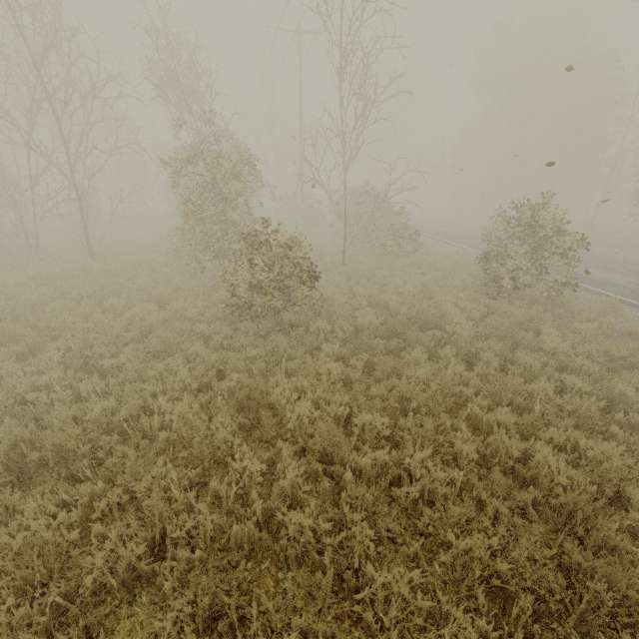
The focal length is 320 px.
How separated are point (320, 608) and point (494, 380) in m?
4.72

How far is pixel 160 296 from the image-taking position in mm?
10172

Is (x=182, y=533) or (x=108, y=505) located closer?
(x=182, y=533)

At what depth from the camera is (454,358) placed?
698 cm

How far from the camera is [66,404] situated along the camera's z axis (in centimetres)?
536

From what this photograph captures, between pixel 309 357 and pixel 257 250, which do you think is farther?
pixel 257 250

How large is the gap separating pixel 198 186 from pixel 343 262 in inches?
241

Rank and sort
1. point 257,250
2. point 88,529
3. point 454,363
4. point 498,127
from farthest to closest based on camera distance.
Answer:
point 498,127 > point 257,250 > point 454,363 > point 88,529

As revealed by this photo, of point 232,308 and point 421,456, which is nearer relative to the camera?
point 421,456

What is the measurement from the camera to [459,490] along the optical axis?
14.5 feet

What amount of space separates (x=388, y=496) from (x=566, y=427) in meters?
3.31

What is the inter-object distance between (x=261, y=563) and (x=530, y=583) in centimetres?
267

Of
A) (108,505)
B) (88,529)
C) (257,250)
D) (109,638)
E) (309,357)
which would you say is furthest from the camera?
(257,250)

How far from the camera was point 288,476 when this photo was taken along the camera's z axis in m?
4.04

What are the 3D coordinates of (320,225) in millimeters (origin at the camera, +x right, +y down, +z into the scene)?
(110, -6935, 23484)

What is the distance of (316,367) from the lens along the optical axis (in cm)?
651

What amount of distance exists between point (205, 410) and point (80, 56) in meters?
14.5

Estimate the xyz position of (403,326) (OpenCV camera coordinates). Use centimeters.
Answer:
(216, 19, 818)

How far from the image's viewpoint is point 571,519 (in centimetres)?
382

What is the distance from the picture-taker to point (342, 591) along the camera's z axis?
130 inches
